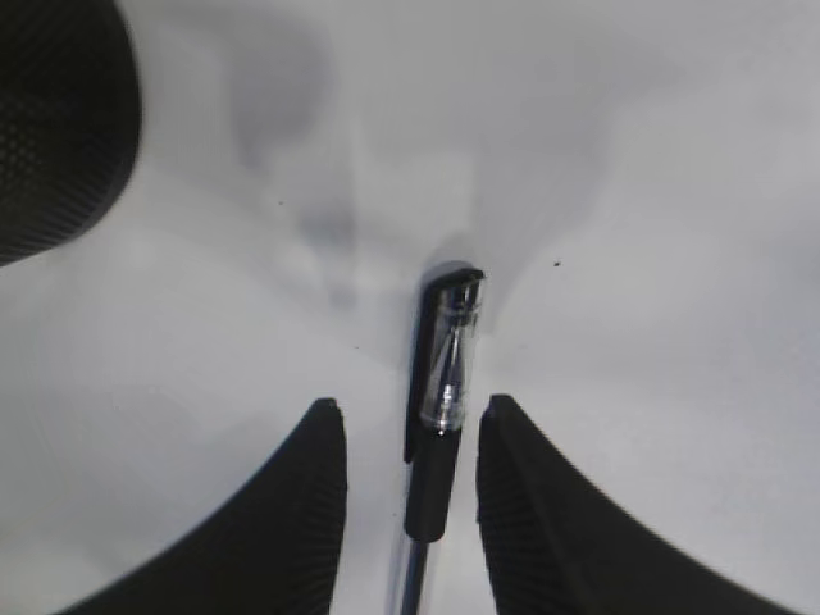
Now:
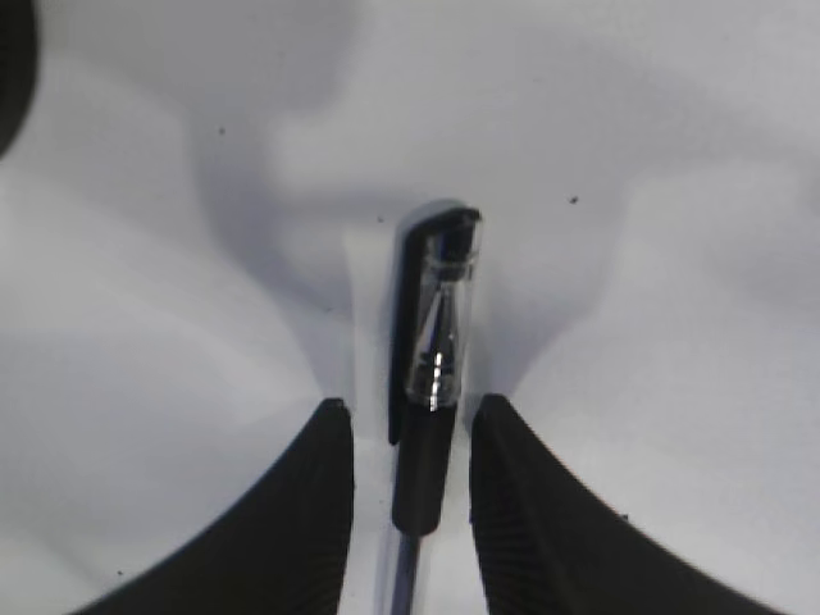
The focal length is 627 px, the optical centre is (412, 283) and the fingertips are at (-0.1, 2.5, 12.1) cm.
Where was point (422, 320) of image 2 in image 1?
[435, 358]
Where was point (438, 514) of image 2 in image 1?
[444, 522]
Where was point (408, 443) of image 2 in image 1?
[421, 462]
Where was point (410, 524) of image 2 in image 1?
[419, 532]
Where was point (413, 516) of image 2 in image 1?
[422, 525]
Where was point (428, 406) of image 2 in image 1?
[438, 430]
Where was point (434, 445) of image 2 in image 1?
[443, 463]
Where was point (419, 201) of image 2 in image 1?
[437, 261]
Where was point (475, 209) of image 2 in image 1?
[480, 270]
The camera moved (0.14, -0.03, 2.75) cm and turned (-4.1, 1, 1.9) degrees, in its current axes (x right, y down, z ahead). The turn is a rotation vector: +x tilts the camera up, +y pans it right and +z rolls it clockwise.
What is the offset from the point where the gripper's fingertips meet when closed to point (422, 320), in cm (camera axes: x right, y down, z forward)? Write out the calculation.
Match in image 1: (435, 358)
Lens distortion: small
Corrected for the turn = (435, 358) rotated by (4.1, -1, -1.9) degrees = (426, 312)
Disparity in y = 312 - 320 = -8 px, too small to triangulate
Estimated depth ≈ 11.3 cm
Right of the camera = (x - centre x) × depth / focal length = (422 - 412) × 11.3 / 627 = 0.2 cm
Down from the camera = (y - centre y) × depth / focal length = (320 - 283) × 11.3 / 627 = 0.7 cm
Offset = (right, down, depth) - fingertips = (0.2, 0.7, 11.3) - (-0.1, 2.5, 12.1) = (0.3, -1.8, -0.8) cm
Between the fingers? no
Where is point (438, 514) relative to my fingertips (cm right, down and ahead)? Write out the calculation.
Match in image 1: (444, 522)
Lens distortion: small
Corrected for the turn = (444, 522) rotated by (4.1, -1, -1.9) degrees = (439, 471)
Disparity in y = 471 - 514 = -43 px
Pixels from centre = 471 - 283 = 188 px
Depth = (focal length × move down - pixels from centre × move ahead) / disparity = (627 × (-0.03) - 188 × 2.75) / (-43) = (-18.81 - 517) / (-43) = -535.81 / (-43) = 12.5 cm
Right of the camera = (x - centre x) × depth / focal length = (438 - 412) × 12.5 / 627 = 0.5 cm
Down from the camera = (y - centre y) × depth / focal length = (514 - 283) × 12.5 / 627 = 4.6 cm
Offset = (right, down, depth) - fingertips = (0.5, 4.6, 12.5) - (-0.1, 2.5, 12.1) = (0.6, 2.1, 0.4) cm
Between the fingers? no
